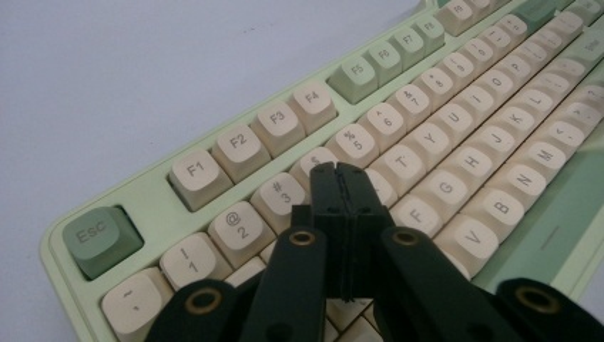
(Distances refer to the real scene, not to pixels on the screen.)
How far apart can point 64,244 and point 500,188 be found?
0.163m

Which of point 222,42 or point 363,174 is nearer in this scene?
point 363,174

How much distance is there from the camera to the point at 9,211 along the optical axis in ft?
0.470

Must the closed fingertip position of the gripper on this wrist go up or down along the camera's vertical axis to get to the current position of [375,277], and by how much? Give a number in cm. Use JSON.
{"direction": "down", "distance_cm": 1.7}

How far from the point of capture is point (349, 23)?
0.230 metres

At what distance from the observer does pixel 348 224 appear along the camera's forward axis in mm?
75

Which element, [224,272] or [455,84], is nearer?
[224,272]

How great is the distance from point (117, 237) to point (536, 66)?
213mm

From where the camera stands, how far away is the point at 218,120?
0.177m

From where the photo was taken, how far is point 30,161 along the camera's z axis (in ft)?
0.520

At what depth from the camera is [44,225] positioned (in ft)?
0.459

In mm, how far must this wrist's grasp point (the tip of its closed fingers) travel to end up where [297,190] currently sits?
12

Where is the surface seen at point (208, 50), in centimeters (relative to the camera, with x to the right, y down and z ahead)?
(-6.4, -8.2, 20.9)

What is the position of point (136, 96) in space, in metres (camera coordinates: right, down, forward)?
(-0.100, -0.045, 0.185)

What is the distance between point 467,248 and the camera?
0.357 ft

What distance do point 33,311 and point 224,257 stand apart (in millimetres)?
85

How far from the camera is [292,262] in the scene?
0.062 m

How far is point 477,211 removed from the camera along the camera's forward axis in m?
0.118

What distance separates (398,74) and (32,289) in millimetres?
190

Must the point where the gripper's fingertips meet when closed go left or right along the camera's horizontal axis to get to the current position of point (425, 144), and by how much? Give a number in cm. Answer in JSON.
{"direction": "right", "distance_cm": 4.3}

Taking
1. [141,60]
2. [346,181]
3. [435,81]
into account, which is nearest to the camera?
[346,181]

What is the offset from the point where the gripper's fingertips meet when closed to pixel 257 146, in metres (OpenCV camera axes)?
(-0.027, -0.017, 0.007)

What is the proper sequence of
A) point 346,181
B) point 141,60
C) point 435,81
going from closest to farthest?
point 346,181, point 435,81, point 141,60

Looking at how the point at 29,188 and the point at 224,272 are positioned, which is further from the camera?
the point at 29,188

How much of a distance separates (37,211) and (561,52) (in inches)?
11.54

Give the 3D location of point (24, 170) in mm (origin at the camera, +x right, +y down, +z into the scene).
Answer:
(-141, -1, 156)

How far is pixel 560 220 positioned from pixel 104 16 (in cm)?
30.1
